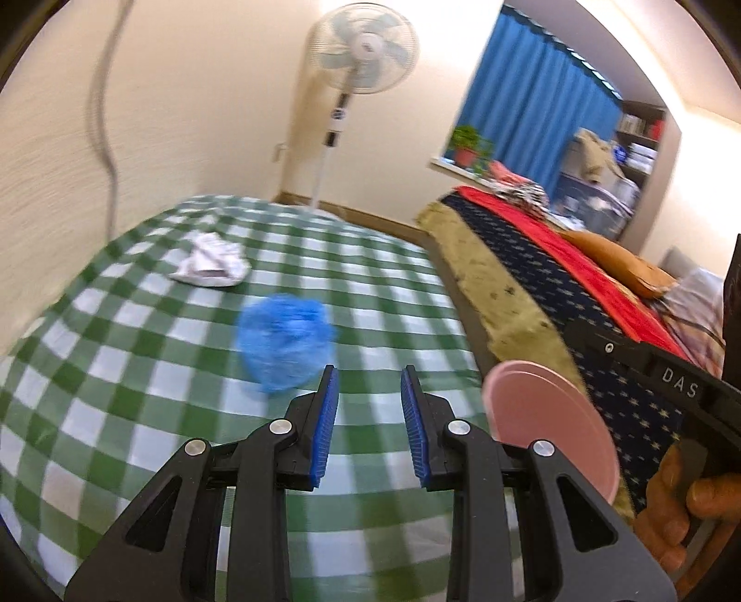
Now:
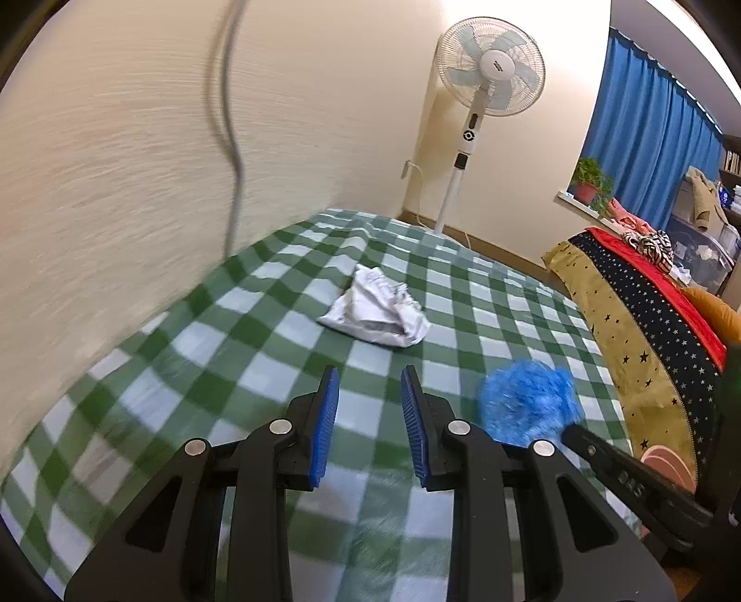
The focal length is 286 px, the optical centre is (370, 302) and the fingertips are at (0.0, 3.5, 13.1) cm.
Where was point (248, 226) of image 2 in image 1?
[123, 218]
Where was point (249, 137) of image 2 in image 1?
[123, 143]
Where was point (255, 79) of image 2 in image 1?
[128, 89]
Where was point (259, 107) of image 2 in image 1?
[131, 115]
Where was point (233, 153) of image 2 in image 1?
[110, 158]
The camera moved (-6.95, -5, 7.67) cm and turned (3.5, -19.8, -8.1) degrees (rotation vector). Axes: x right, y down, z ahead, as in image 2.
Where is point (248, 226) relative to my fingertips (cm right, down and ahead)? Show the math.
In image 1: (123, 218)
Lens distortion: too large to triangulate
Estimated depth ~ 28.5 cm
Right of the camera ~ -13.3 cm
Down from the camera ~ -8.3 cm
From the fingertips = (right, down, depth) - fingertips = (-13.3, -8.3, 28.5) - (0.0, 3.5, 13.1) = (-13.3, -11.8, 15.4) cm
Would the fingertips close on that exact spot? no
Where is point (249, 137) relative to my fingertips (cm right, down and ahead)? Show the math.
In image 1: (123, 143)
Lens distortion: too large to triangulate
Estimated depth ~ 22.0 cm
Right of the camera ~ -11.4 cm
Down from the camera ~ -15.6 cm
From the fingertips = (right, down, depth) - fingertips = (-11.4, -15.6, 22.0) - (0.0, 3.5, 13.1) = (-11.4, -19.1, 8.9) cm
Would the fingertips close on that exact spot? no
